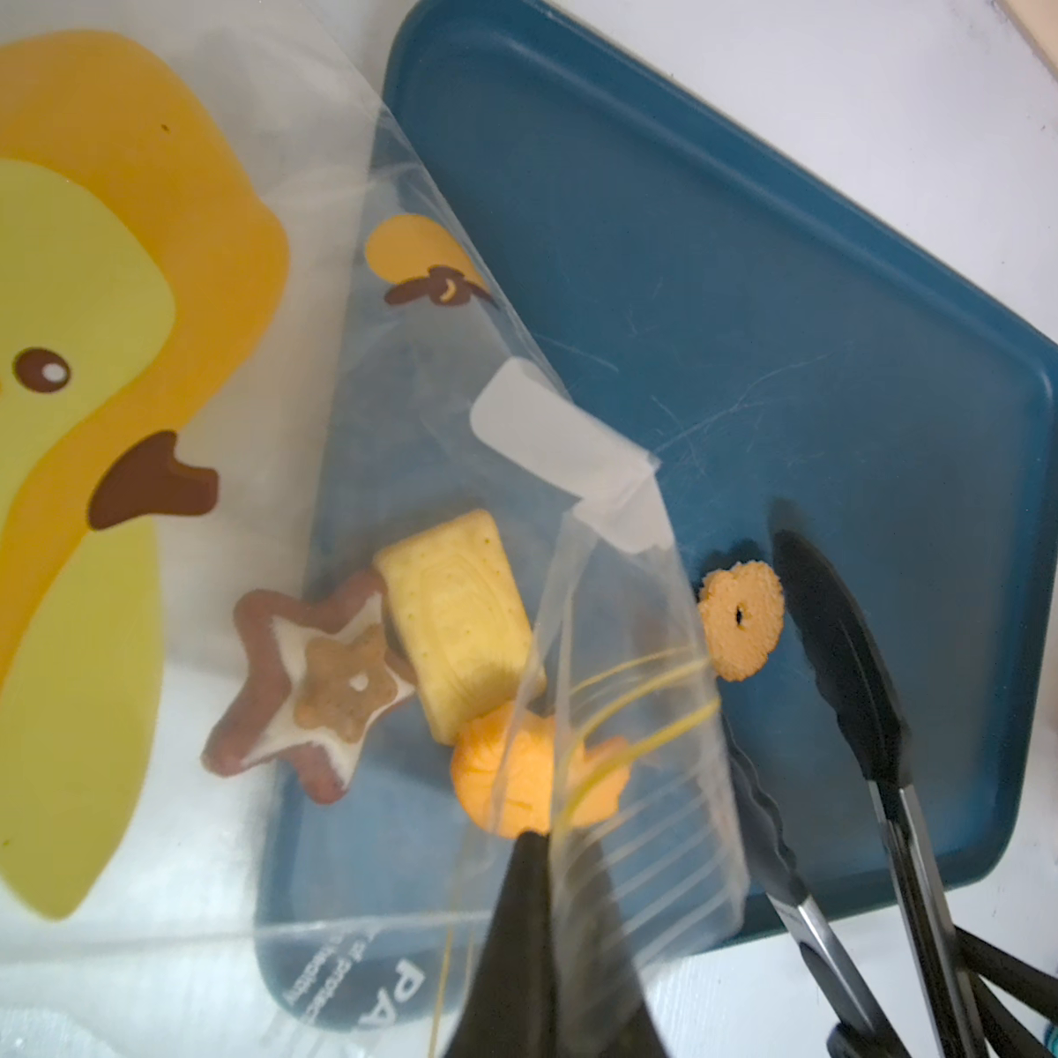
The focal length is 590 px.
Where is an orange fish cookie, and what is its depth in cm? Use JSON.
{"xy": [740, 604], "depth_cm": 21.9}
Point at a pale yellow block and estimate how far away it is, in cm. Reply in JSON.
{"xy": [458, 611], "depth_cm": 16.3}
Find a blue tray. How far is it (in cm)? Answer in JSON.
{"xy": [757, 332], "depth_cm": 21.8}
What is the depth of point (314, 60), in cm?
14.6
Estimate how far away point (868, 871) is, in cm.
27.6
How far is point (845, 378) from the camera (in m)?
0.24
